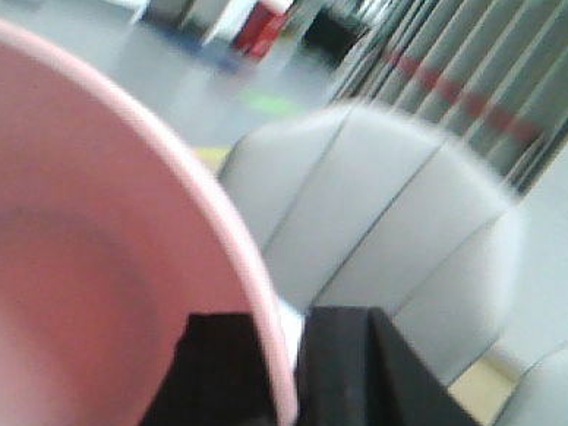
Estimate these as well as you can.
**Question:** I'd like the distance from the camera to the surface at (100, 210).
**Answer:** The distance from the camera to the surface at (100, 210) comes out to 0.151 m.

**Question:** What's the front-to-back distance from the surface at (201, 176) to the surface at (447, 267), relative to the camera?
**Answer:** The camera's distance to the surface at (447, 267) is greater than its distance to the surface at (201, 176) by 0.973 m.

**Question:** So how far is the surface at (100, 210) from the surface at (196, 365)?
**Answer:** As the crow flies, the surface at (100, 210) to the surface at (196, 365) is 0.061 m.

